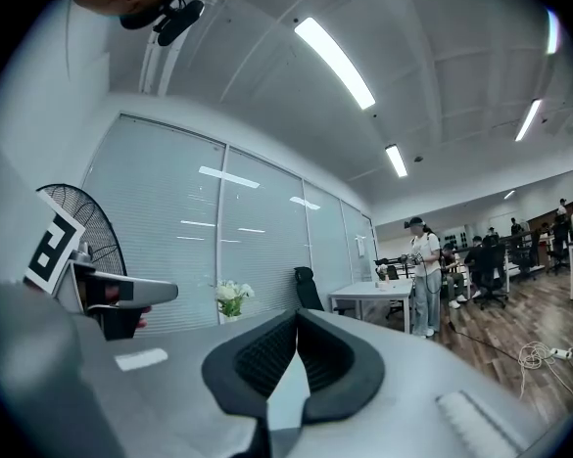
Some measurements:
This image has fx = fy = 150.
Input: Depth-wise, how much farther is point [185, 158] than point [175, 242]?
Output: 0.5 ft
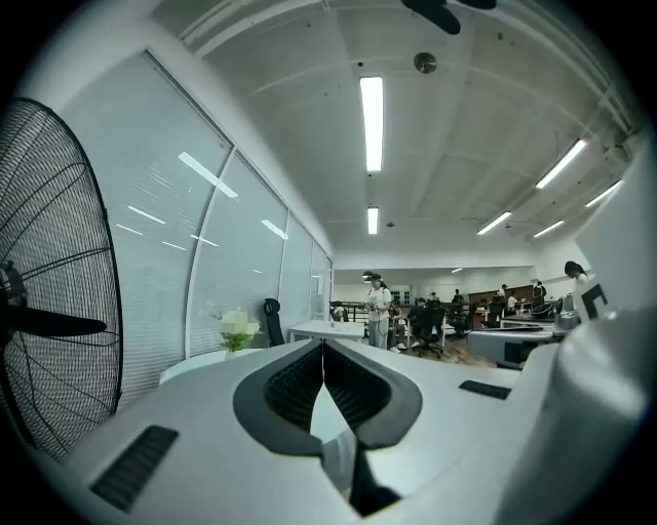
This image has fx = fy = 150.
Input: Depth-wise, how much farther is point [341, 315] than point [184, 311]?
Output: 6.0 ft
